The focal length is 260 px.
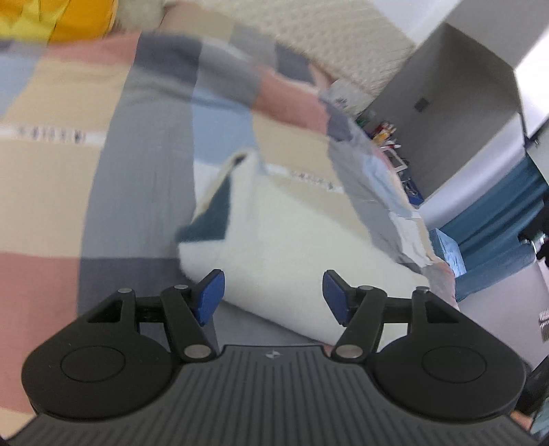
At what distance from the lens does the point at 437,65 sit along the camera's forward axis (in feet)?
3.084

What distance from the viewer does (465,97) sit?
3.196 feet

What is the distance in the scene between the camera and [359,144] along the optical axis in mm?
784

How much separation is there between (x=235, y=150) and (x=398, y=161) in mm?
1015

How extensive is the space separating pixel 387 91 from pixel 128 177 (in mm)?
1163

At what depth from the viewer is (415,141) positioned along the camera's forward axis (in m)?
1.264

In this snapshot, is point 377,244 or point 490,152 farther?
point 490,152

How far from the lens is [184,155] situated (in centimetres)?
39.5

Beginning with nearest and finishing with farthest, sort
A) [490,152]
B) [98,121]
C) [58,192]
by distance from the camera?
[58,192], [98,121], [490,152]

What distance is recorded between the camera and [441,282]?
547mm

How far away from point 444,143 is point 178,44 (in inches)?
50.27

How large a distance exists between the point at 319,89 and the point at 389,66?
1.462ft

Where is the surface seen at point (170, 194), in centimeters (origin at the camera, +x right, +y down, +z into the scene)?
(-14.4, -2.9, 33.7)

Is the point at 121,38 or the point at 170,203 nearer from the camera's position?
the point at 170,203

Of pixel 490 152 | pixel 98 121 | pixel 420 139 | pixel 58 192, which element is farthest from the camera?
pixel 420 139

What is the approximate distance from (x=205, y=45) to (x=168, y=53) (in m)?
0.088

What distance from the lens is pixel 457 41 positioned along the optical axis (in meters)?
0.800

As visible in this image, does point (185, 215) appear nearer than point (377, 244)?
Yes

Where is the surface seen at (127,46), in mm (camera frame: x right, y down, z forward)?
(-336, -384, 422)

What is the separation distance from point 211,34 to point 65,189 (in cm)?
57.6

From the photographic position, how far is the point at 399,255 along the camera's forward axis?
0.549 m

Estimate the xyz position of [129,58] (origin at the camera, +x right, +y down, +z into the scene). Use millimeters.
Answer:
(-322, -347, 425)

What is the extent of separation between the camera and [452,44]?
826 millimetres
